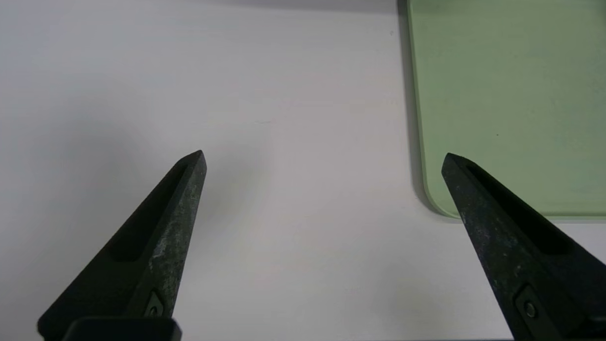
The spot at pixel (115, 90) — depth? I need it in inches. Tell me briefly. The spot at pixel (115, 90) sits 11.9 in from the camera.
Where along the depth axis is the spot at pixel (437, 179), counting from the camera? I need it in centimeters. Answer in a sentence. The camera is separated from the spot at pixel (437, 179) by 30.8 cm.
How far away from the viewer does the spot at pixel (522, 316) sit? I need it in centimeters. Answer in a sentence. From the viewpoint of this photo, the spot at pixel (522, 316) is 8.1 cm away.
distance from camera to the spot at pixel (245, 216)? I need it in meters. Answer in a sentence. Looking through the camera, the spot at pixel (245, 216) is about 0.284 m away.
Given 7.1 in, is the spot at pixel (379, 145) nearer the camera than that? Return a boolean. False
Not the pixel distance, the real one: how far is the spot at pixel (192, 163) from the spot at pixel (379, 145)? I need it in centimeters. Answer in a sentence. Measured point to point, the spot at pixel (192, 163) and the spot at pixel (379, 145) are 23.5 cm apart.
